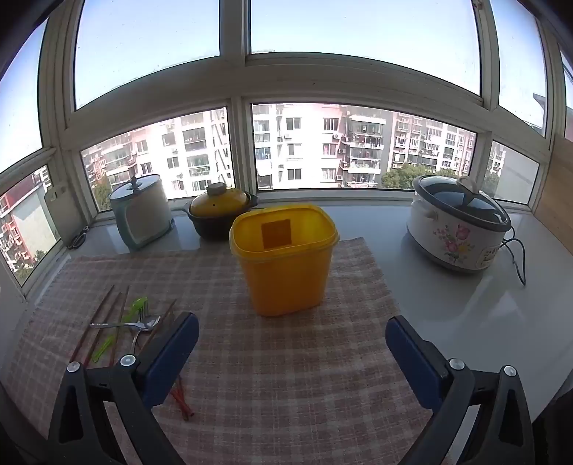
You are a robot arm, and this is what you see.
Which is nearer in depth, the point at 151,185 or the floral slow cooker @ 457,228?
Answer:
Pretty sure it's the floral slow cooker @ 457,228.
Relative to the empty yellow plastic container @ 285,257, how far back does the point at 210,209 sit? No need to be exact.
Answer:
Around 22 cm, I think.
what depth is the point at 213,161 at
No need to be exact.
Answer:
The depth is 66 cm.
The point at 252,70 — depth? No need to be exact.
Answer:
46 cm from the camera.
